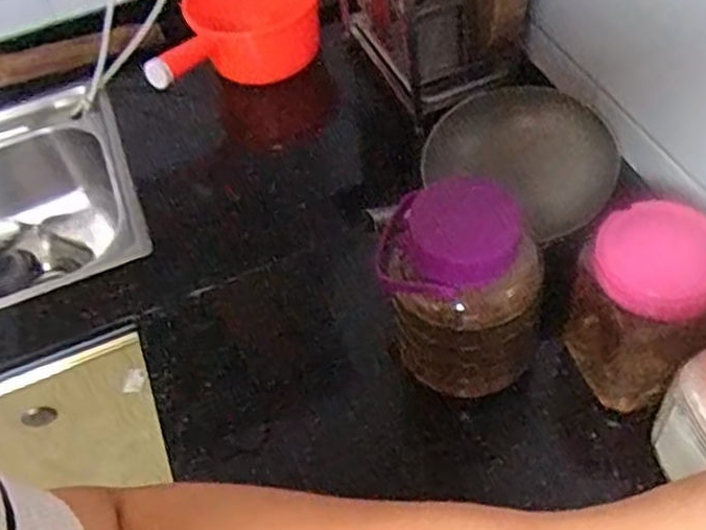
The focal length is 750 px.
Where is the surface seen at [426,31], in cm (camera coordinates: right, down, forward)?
(8.9, -28.1, 88.8)

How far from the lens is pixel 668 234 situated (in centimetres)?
60.6

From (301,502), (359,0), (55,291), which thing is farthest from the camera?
(359,0)

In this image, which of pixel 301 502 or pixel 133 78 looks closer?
pixel 301 502

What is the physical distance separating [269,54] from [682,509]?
92.4 cm

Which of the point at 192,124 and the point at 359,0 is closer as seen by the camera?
the point at 359,0

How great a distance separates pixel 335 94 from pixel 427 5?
400 millimetres

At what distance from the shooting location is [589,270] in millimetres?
629

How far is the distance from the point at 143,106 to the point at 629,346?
0.811m

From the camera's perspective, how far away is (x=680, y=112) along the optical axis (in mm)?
759

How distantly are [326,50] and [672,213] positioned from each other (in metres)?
0.664

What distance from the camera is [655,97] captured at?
2.570ft

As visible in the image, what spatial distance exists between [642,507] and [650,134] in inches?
24.06

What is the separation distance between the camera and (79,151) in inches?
45.76

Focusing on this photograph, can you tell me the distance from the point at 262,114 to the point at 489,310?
71.2 cm

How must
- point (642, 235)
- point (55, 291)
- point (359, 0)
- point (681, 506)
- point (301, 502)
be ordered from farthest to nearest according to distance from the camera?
point (359, 0) > point (55, 291) > point (642, 235) > point (301, 502) > point (681, 506)

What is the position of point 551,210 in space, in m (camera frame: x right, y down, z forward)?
(0.225, -0.062, 0.837)

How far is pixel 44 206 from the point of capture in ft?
3.872

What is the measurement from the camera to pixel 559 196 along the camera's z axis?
0.837m

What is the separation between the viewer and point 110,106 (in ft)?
3.670

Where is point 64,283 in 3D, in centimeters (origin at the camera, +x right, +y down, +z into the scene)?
(-34.9, 2.2, 91.2)

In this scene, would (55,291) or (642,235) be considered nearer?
(642,235)

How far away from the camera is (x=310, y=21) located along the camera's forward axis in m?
1.053
